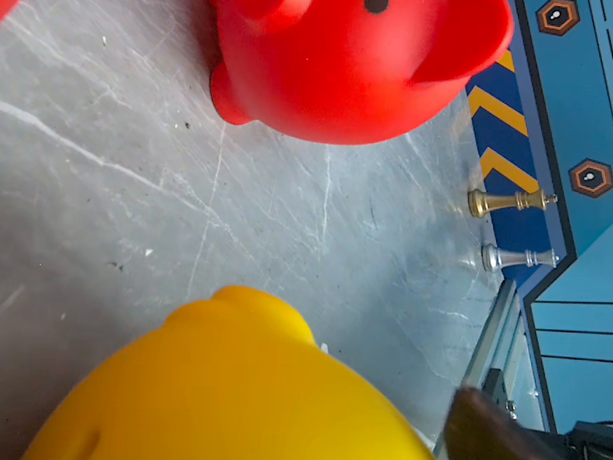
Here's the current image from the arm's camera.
Looking through the camera, the spot at column 359, row 226 is about 313 mm away.
The spot at column 449, row 320 and the spot at column 183, row 264 sit about 337 mm from each other.
The spot at column 611, row 71 and the spot at column 259, row 217 are 597 mm apart.
Relative to the camera, the spot at column 183, row 264 sits at a depth of 173 mm.
